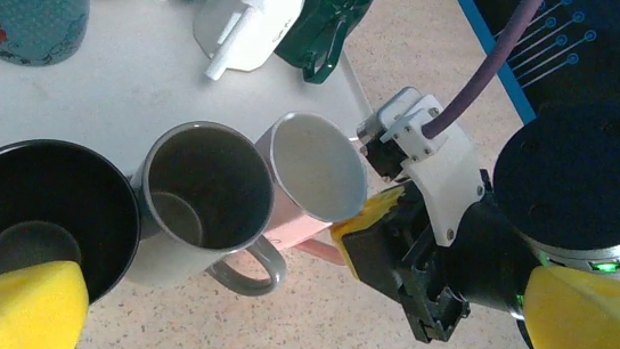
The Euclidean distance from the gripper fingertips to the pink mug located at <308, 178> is 243 mm.
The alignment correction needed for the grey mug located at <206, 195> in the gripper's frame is 73 mm to the left and 124 mm down.
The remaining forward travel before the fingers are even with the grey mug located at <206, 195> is 203 mm.
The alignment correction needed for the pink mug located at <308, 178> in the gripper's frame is 3 mm to the right and 115 mm down.
